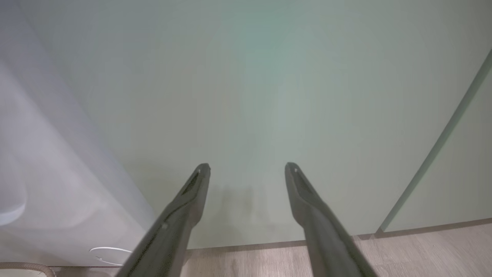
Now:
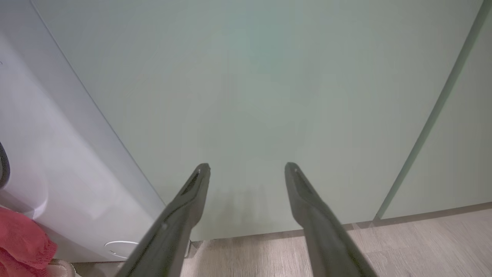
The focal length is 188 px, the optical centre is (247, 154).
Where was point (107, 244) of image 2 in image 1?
[91, 249]
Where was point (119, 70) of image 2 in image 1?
[101, 60]
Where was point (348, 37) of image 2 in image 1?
[367, 33]
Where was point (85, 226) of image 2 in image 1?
[68, 230]
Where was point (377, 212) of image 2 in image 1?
[381, 224]
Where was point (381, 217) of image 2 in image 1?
[385, 229]
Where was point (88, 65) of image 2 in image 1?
[66, 53]
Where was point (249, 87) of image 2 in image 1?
[251, 86]
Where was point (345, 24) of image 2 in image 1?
[365, 17]
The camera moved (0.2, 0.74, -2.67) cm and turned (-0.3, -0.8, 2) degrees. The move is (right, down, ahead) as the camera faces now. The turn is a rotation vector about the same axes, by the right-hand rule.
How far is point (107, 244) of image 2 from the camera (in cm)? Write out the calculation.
Match in image 1: (91, 249)
Lens distortion: too large to triangulate
Depth by eye: about 40.8 cm
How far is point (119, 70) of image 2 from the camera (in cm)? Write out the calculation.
Match in image 1: (101, 60)
Lens distortion: too large to triangulate
Depth by eye: about 19.0 cm
